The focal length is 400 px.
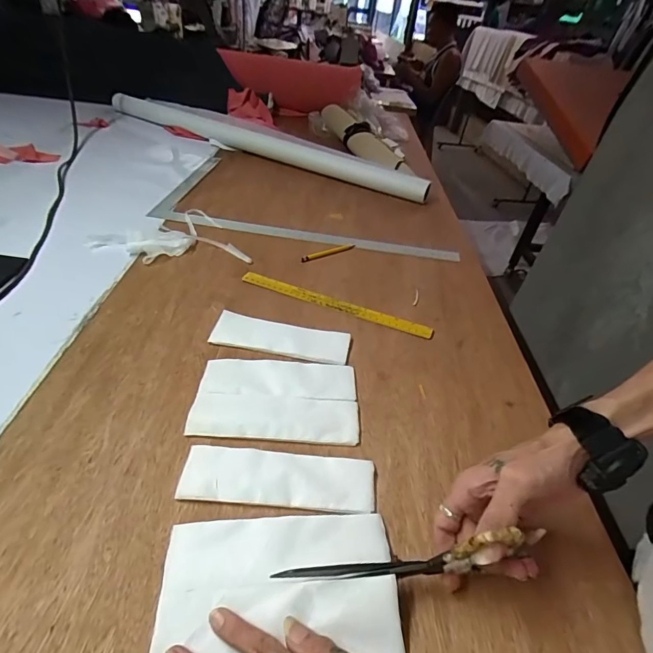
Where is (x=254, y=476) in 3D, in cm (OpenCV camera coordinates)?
(-7.0, 14.6, 39.4)

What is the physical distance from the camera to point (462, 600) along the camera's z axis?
0.339m

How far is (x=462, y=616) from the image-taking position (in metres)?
0.330

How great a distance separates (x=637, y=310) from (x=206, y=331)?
956mm

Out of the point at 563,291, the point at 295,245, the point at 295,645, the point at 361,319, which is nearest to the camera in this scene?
the point at 295,645

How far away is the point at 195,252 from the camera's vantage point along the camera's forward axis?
708 mm

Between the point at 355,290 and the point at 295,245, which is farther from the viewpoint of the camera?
the point at 295,245

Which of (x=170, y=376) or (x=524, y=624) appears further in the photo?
(x=170, y=376)

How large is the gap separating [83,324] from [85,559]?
314 mm

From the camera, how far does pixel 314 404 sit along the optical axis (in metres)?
0.470

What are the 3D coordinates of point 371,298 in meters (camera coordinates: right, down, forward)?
(0.073, -0.045, 0.654)

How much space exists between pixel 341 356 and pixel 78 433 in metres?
0.310

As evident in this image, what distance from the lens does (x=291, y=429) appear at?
44.0 cm

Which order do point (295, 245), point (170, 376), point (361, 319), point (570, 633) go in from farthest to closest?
point (295, 245)
point (361, 319)
point (170, 376)
point (570, 633)

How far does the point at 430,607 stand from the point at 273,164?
40.27 inches

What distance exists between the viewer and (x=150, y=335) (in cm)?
54.3

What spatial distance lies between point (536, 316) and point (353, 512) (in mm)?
1107

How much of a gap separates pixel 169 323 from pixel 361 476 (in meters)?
0.340

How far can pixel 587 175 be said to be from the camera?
116.3cm

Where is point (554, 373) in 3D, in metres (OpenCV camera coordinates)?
(0.694, 0.142, 1.230)

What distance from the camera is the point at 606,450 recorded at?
0.307 meters

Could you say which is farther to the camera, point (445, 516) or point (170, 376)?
point (170, 376)

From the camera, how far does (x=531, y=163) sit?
5.746 ft
